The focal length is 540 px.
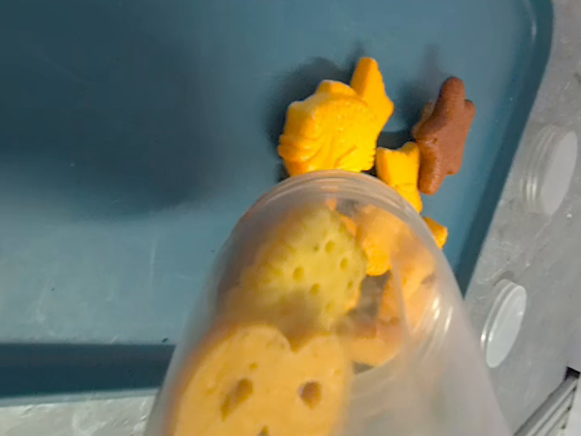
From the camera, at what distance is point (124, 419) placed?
0.187 metres

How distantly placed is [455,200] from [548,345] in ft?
1.212

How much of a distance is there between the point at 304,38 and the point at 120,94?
71mm

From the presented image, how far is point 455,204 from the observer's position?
0.312m

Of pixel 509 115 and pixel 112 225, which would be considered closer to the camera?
pixel 112 225

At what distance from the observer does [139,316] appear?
0.174 m

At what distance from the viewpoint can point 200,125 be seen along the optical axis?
167 millimetres

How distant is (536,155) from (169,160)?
0.317 metres

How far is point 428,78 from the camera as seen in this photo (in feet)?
0.825

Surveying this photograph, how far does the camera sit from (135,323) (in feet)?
0.573

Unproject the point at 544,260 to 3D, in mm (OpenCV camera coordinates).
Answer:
(231, 34, 491)

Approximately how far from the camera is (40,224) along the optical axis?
0.142 metres

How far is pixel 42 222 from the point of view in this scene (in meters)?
0.142

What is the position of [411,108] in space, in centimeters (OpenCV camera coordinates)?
(5.7, -4.8, 24.9)

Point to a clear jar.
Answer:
[336, 368]

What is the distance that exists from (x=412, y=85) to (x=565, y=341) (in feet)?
1.739
